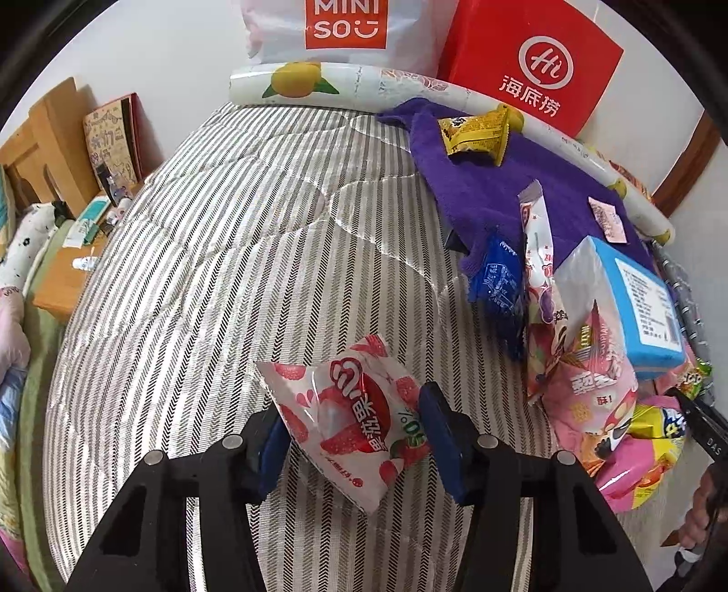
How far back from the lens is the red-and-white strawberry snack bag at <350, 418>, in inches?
~4.1 inches
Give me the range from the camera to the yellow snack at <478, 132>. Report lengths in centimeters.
~20.4 centimeters
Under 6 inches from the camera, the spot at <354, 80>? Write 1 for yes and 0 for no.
0
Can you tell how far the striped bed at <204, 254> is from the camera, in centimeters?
~15.3 centimeters
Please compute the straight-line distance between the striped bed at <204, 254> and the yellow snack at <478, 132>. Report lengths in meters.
~0.253 meters
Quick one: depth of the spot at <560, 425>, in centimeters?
~12.3 centimeters
